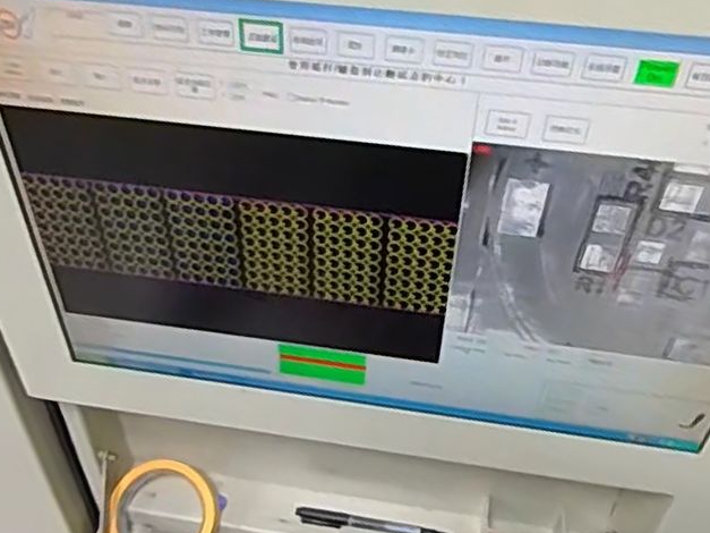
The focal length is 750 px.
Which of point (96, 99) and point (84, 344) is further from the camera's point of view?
point (84, 344)

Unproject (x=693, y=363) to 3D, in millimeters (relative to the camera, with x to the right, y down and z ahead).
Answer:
(188, 54, 414)

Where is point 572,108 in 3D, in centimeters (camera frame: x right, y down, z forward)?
(9.6, -6.9, 33.5)

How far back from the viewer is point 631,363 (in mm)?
420

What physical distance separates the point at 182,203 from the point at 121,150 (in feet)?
0.437

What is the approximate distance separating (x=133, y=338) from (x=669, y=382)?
335mm

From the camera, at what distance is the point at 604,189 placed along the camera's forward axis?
0.357 metres

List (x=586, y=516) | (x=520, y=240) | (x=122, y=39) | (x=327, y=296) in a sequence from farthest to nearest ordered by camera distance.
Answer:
(x=586, y=516), (x=327, y=296), (x=520, y=240), (x=122, y=39)

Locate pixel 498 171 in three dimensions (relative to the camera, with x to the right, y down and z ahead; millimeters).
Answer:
(69, -45, 360)

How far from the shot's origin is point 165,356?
494 millimetres

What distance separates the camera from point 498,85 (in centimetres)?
33.4

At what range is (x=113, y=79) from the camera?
0.367m

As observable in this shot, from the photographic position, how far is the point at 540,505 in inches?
25.09

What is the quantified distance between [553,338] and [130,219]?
24.6 centimetres

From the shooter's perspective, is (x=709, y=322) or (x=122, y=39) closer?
(x=122, y=39)

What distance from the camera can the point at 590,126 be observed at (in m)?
0.338

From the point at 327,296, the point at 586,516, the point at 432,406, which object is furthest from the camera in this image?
the point at 586,516

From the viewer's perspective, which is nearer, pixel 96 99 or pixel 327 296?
pixel 96 99

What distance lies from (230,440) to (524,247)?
1.352ft

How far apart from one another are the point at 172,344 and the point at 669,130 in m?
0.321

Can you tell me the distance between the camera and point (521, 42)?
0.319 m

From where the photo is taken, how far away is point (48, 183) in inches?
16.10

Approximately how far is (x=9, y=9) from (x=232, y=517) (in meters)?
0.489
